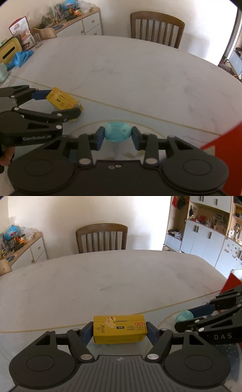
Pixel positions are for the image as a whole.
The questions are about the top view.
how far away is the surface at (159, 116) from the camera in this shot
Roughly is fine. Roughly 20 cm.
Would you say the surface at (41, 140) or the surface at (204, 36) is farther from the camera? I think the surface at (204, 36).
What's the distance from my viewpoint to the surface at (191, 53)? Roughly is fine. About 87 cm.
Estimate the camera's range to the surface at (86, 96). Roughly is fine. It's 23 cm away.
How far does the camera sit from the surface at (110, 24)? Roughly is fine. Approximately 92 cm.
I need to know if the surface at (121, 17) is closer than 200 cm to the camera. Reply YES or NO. YES
